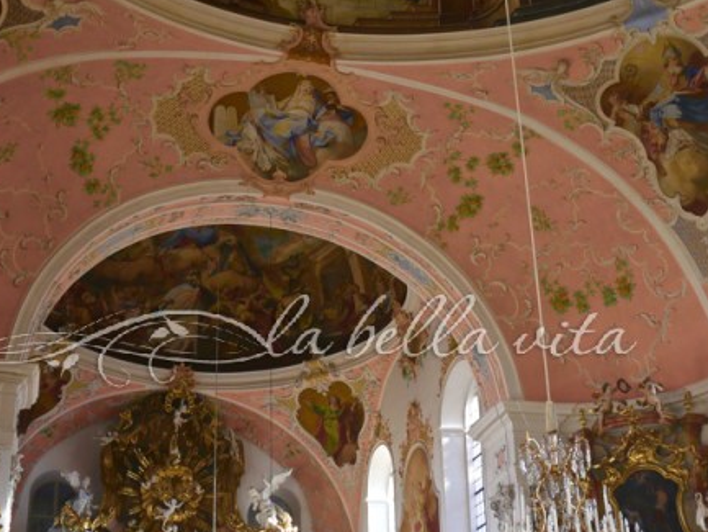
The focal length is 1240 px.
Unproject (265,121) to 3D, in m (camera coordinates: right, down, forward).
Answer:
(-1.09, -1.75, 15.28)

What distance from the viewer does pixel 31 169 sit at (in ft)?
47.8

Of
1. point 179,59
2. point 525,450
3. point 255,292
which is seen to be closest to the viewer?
point 525,450

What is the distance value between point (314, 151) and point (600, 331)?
418cm

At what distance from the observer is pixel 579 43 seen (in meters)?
14.1

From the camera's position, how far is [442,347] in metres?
17.8

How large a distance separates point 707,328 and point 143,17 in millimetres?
7342

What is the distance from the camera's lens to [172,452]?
21198mm

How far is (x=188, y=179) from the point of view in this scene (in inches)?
618

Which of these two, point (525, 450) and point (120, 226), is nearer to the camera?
point (525, 450)

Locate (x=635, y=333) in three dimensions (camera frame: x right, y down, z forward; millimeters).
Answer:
(3405, 828, 15379)

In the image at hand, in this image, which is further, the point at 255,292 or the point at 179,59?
the point at 255,292

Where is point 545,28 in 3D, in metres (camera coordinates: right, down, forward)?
(2.10, -2.61, 14.14)

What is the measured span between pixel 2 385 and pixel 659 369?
310 inches

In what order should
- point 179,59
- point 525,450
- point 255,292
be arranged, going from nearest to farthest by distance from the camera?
point 525,450
point 179,59
point 255,292

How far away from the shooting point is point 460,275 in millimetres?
16001

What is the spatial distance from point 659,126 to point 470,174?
7.54 ft

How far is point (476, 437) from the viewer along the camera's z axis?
16.3 metres

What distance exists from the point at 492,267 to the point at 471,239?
1.47 ft

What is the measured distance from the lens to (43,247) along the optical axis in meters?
15.0

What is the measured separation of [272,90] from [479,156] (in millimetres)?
2638

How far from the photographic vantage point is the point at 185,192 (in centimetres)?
1569
